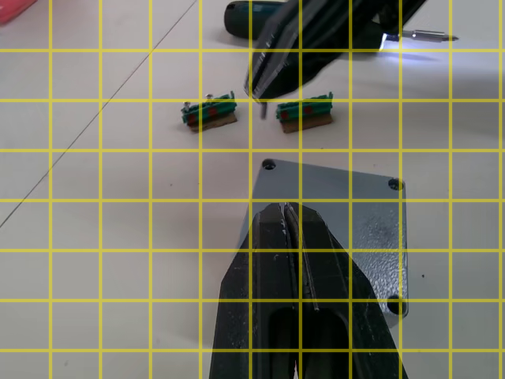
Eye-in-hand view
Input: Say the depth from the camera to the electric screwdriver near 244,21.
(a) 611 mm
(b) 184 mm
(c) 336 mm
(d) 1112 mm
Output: c
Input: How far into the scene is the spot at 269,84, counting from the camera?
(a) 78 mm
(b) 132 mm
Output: b
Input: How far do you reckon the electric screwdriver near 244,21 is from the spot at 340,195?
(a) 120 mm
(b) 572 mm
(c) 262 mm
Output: c
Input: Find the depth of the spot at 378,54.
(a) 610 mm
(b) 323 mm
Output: b
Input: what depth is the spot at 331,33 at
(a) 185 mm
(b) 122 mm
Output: b
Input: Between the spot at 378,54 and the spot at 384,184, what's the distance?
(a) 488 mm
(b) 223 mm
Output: b
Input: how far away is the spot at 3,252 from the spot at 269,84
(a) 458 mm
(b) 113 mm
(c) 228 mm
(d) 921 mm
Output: c
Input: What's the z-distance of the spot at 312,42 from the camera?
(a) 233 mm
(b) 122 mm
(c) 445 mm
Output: b
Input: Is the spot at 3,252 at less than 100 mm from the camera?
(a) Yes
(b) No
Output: b
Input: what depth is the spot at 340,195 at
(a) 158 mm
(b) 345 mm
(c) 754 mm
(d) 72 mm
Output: a
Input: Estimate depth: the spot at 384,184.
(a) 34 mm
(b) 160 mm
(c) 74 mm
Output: b
